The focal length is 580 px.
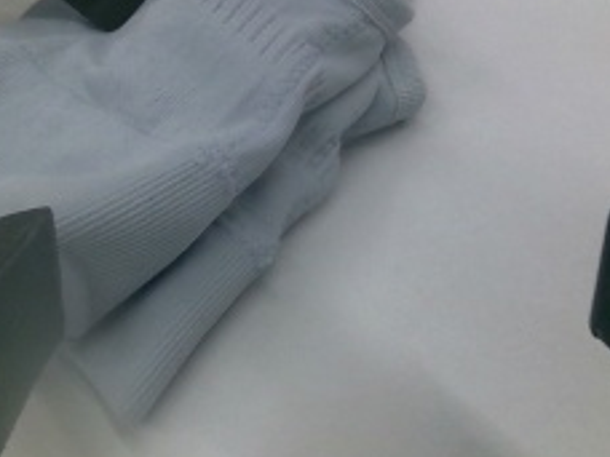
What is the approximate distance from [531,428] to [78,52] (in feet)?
0.593

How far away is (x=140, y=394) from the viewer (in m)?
0.146

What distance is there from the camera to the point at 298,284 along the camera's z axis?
166mm

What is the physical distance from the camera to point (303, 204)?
7.00 inches

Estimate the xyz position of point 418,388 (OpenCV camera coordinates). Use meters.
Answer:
(0.027, 0.039, 0.145)

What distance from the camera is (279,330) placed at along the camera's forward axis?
15.8 cm

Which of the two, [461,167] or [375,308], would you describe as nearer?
[375,308]

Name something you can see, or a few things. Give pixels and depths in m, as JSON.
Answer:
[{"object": "garment", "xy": [145, 124], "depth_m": 0.168}]

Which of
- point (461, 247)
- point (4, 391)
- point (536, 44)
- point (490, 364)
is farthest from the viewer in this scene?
point (536, 44)

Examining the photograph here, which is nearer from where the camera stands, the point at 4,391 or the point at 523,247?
the point at 4,391

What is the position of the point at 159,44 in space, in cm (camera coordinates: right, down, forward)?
(-4.7, -6.0, 18.2)

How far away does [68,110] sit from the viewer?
0.574 ft

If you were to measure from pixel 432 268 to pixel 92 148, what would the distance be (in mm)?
102

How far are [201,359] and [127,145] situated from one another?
6.3 centimetres

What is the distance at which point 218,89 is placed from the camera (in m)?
0.165

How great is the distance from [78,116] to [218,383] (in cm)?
9.1

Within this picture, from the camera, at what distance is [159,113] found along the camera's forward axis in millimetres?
168

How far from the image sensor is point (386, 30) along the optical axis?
0.177 metres
